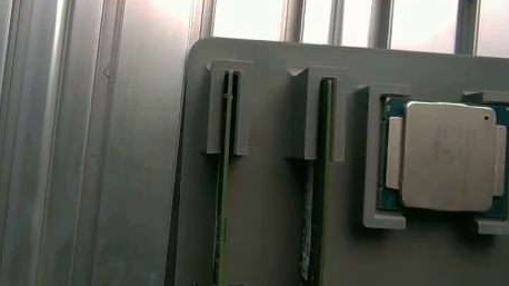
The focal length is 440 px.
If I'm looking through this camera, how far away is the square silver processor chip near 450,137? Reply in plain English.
Seen from the camera, the square silver processor chip near 450,137 lies at a depth of 17.3cm.

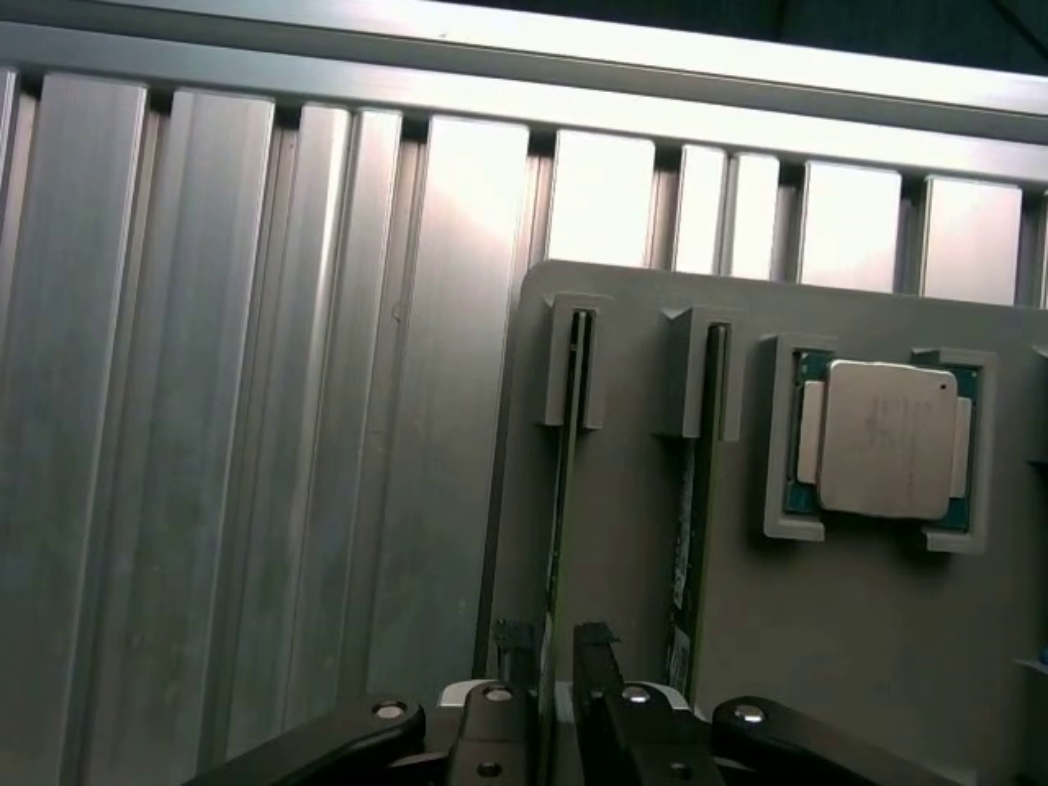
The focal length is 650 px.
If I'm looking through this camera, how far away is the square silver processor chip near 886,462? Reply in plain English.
Seen from the camera, the square silver processor chip near 886,462 lies at a depth of 17.8cm.

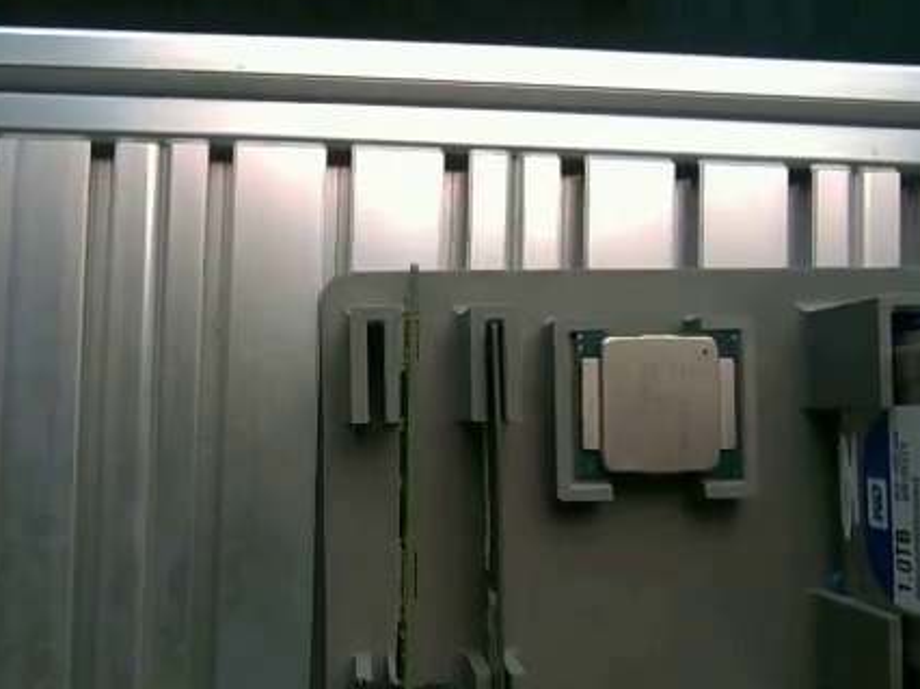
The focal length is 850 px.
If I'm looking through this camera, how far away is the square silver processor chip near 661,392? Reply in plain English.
Seen from the camera, the square silver processor chip near 661,392 lies at a depth of 26.7cm.

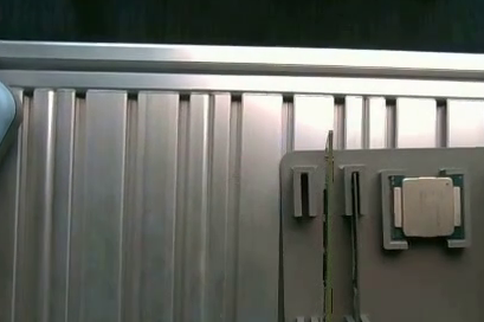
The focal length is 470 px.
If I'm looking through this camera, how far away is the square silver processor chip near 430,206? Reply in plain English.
Seen from the camera, the square silver processor chip near 430,206 lies at a depth of 33.9cm.

